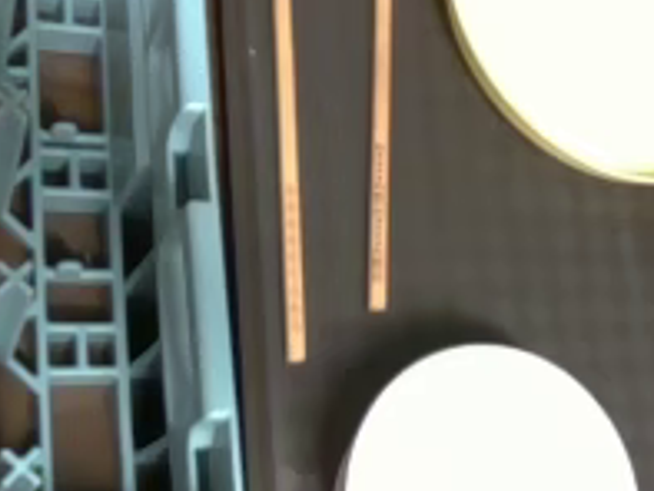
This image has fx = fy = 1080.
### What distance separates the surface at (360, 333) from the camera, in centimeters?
The surface at (360, 333) sits about 43.7 cm away.

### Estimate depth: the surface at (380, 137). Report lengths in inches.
That's 18.5 in.

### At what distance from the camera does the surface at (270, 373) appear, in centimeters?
About 41.8 cm.

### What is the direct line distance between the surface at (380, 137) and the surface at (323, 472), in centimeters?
My estimate is 14.8 cm.

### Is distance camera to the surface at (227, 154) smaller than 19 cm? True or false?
false

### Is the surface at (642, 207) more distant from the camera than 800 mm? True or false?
false

